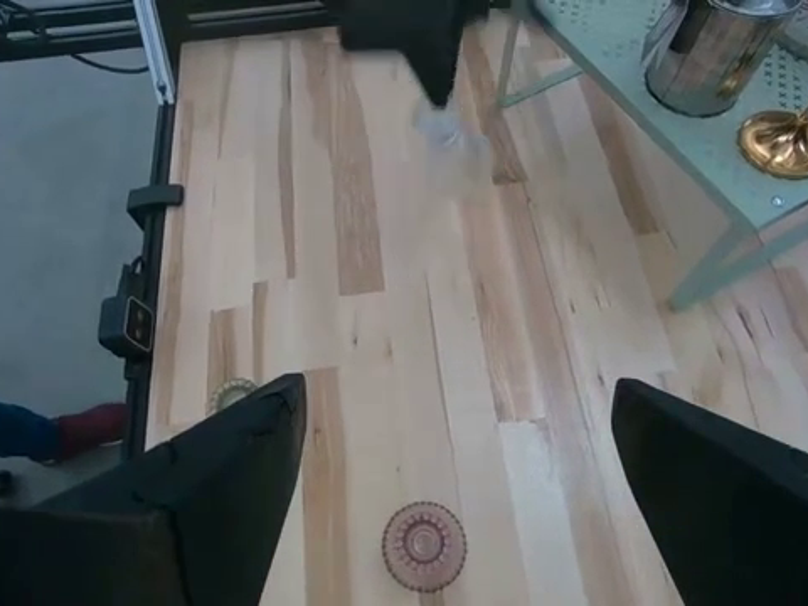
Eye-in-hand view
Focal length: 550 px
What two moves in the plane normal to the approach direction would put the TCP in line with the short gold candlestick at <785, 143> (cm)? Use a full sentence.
Getting the TCP in line with the short gold candlestick at <785, 143> takes 27.2 cm right and 2.7 cm up.
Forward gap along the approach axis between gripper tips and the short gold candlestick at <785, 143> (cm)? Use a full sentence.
In the gripper's forward direction, the gap from the tips to the short gold candlestick at <785, 143> measures 33.2 cm.
